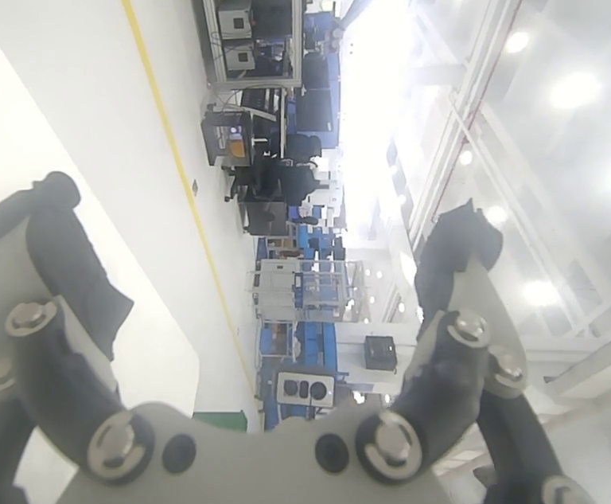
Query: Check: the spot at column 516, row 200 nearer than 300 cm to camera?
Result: no
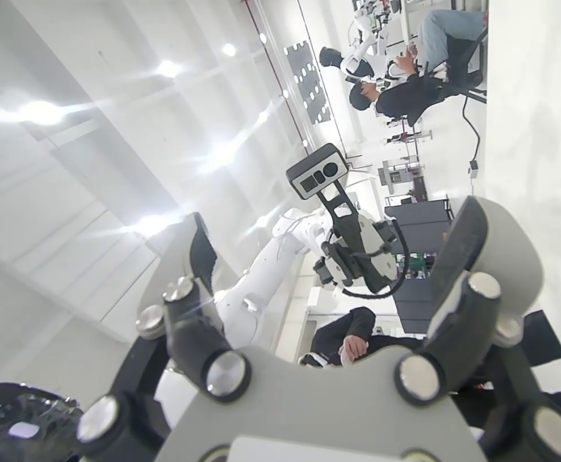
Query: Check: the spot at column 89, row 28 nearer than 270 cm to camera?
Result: no
